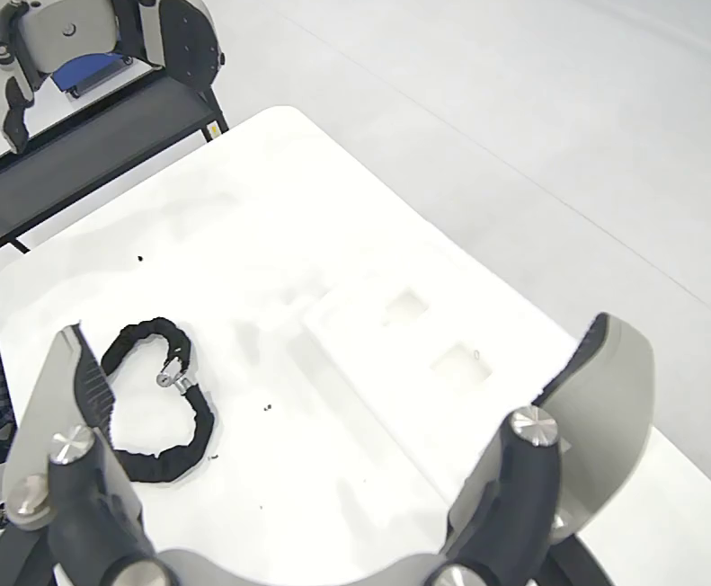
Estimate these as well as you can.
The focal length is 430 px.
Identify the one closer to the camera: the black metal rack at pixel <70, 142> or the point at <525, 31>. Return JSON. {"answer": "black metal rack at pixel <70, 142>"}
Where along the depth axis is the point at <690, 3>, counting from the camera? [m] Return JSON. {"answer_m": 1.825}
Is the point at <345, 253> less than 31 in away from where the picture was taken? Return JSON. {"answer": true}
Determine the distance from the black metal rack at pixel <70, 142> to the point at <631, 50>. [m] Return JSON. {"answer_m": 2.041}
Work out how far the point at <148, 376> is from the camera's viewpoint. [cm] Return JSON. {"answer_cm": 52.0}
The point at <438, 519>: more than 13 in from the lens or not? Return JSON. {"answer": true}
